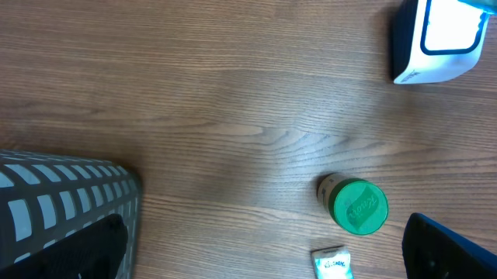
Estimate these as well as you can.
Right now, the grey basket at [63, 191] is 182 mm from the gripper tips.
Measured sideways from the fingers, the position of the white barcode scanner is 235 mm to the right.
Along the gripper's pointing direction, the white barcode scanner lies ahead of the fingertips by 269 mm.
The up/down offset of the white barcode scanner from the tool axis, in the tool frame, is 61 mm up.
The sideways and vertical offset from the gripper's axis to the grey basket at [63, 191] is 149 mm to the left and 53 mm down.
